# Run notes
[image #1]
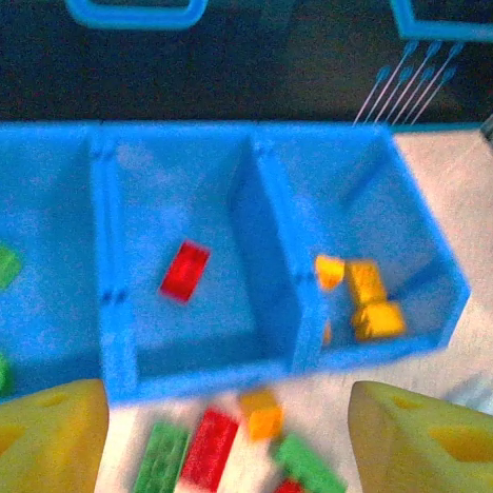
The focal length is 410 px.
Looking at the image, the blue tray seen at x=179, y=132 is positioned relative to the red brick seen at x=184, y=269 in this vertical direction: up.
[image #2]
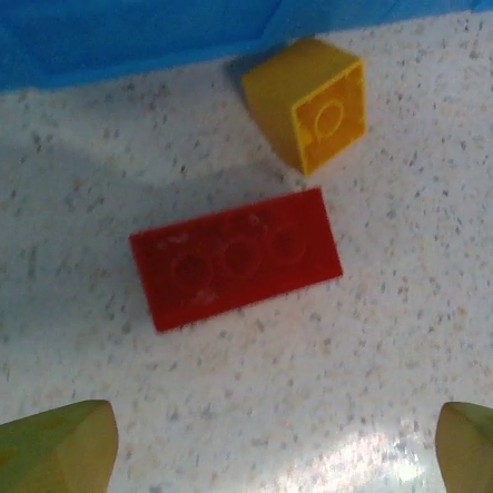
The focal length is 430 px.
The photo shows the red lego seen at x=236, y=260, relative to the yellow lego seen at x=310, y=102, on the left.
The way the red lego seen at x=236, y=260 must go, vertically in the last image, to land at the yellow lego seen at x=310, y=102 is up.
